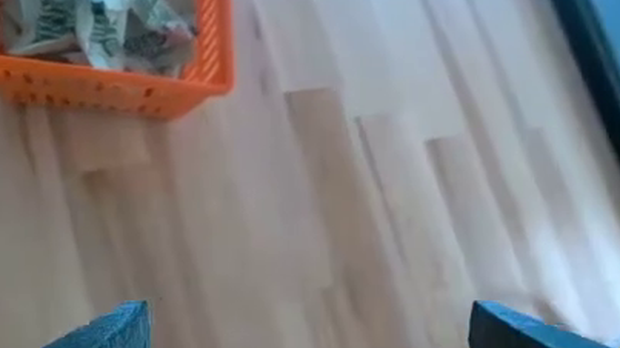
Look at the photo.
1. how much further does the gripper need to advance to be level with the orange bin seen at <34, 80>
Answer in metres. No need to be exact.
Approximately 0.12 metres.
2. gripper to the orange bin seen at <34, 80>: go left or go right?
Left.
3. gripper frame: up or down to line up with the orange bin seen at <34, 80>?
Up.
